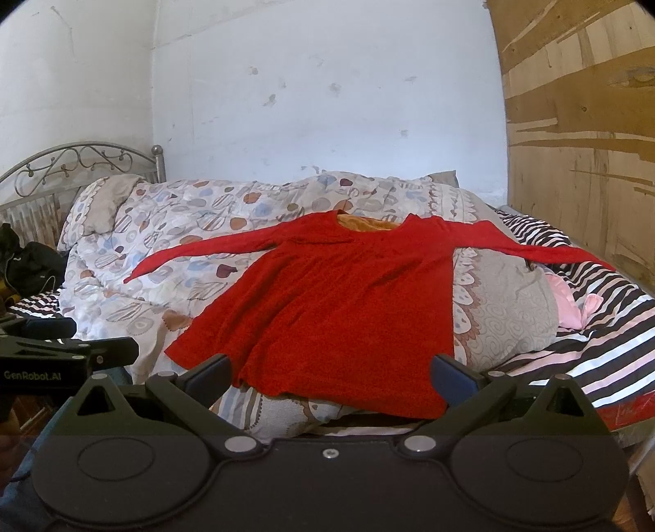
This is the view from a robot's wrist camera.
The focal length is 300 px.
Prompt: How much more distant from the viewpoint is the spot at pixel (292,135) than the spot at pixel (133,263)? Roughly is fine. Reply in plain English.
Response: Estimated 93 centimeters.

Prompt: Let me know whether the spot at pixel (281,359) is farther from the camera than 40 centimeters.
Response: Nope.

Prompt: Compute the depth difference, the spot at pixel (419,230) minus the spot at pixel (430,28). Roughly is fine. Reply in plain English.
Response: Just about -60 centimeters.

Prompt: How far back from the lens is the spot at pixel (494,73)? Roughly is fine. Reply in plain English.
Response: That's 124 centimeters.

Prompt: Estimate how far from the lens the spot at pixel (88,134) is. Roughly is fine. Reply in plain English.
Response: It's roughly 120 centimeters from the lens.

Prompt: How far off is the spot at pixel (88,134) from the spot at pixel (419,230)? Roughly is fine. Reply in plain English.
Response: It's about 186 centimeters.

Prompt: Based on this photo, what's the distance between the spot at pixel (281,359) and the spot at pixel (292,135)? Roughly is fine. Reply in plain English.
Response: Estimated: 165 centimeters.

